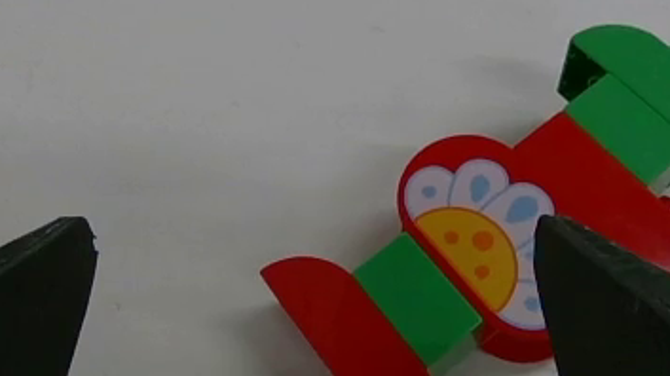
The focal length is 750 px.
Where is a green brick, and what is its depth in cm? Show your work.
Pixel: (405, 283)
Opposite edges: (380, 252), (463, 353)
Apparent size = √((463 − 380)² + (353 − 252)²) = 131 px
Actual size ≈ 3.3 cm
Depth = focal length × actual size ÷ apparent size = 750 × 3.3 ÷ 131 = 18.9 cm
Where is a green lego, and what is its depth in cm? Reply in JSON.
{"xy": [655, 150], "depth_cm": 20.2}
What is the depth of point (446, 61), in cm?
27.9
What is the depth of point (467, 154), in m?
0.21
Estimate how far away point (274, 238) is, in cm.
23.9
